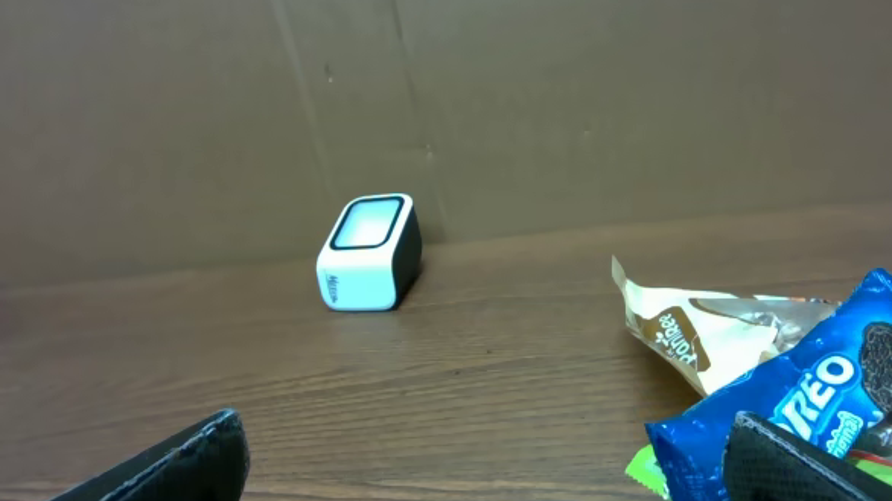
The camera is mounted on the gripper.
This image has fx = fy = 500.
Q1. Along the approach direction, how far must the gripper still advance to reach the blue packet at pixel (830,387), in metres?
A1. About 0.104 m, forward only.

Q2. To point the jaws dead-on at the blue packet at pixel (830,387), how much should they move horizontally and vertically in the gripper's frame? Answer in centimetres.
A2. You'd move 15.5 cm to the right and 7.3 cm down.

